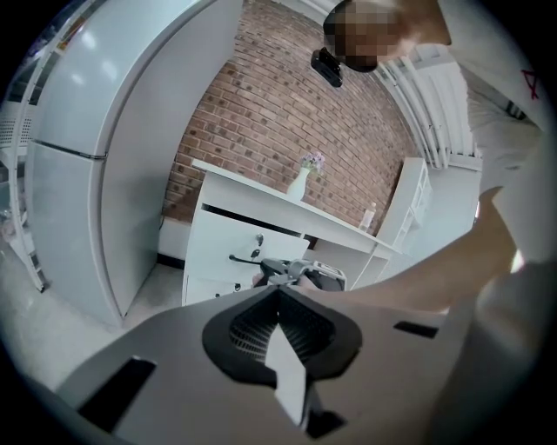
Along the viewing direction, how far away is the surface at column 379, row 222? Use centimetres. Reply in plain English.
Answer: The camera sees the surface at column 379, row 222 at a depth of 149.7 cm.
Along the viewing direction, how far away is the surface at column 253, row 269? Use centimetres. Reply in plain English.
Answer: The camera sees the surface at column 253, row 269 at a depth of 39.4 cm.
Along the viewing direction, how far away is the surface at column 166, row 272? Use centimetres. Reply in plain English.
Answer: The camera sees the surface at column 166, row 272 at a depth of 69.6 cm.
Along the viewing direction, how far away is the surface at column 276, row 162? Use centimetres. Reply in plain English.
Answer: The camera sees the surface at column 276, row 162 at a depth of 83.6 cm.
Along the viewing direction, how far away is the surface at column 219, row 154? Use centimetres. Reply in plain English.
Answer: The camera sees the surface at column 219, row 154 at a depth of 70.6 cm.
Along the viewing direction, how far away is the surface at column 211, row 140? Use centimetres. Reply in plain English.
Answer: The camera sees the surface at column 211, row 140 at a depth of 66.1 cm.
